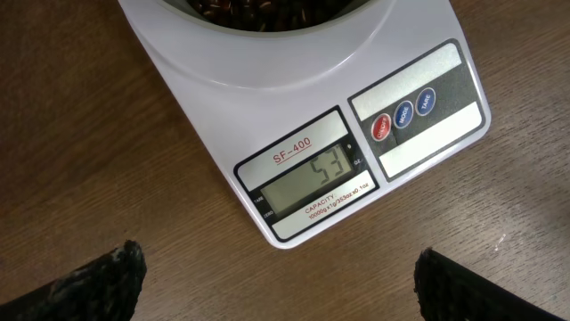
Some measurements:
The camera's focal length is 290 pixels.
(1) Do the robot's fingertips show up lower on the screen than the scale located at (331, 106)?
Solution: Yes.
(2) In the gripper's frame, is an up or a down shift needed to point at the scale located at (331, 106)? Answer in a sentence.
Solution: Move the gripper up.
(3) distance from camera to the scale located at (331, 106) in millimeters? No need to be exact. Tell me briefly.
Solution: Approximately 158 mm.
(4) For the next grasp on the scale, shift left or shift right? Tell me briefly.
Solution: From what I can see, right.
